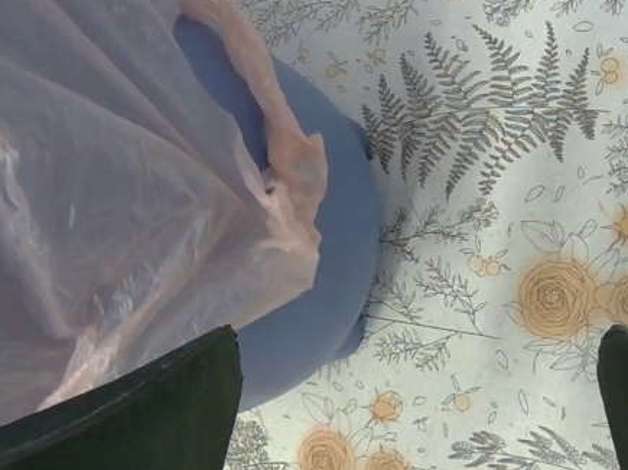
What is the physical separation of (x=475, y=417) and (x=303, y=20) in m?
0.274

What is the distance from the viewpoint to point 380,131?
14.94 inches

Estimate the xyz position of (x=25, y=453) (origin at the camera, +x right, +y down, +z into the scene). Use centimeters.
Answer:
(-3.4, 2.6, 8.0)

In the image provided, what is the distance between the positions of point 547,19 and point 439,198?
0.373ft

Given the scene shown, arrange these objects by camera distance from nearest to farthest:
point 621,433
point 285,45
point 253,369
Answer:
point 621,433, point 253,369, point 285,45

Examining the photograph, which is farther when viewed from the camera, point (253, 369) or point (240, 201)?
point (253, 369)

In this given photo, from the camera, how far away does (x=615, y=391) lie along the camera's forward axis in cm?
12.4

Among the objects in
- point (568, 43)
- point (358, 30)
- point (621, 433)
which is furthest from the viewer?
point (358, 30)

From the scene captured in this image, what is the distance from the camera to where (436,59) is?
1.192 feet

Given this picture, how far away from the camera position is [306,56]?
1.368 ft

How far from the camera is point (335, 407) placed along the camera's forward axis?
14.81 inches

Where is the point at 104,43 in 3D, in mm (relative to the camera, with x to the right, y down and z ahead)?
(-55, -51, 181)

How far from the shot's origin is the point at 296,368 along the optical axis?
0.312 m

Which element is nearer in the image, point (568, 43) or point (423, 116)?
point (568, 43)

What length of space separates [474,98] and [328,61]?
10.5cm

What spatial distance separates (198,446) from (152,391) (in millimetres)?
24

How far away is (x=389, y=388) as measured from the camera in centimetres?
35.7

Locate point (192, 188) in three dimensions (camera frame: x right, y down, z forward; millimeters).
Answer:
(-34, -13, 192)

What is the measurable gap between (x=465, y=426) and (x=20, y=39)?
0.269 m

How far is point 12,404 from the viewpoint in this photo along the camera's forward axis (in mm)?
171

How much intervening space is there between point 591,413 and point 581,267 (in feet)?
0.243

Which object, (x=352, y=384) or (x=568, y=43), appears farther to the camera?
(x=352, y=384)

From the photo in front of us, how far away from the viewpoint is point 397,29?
38.0 centimetres
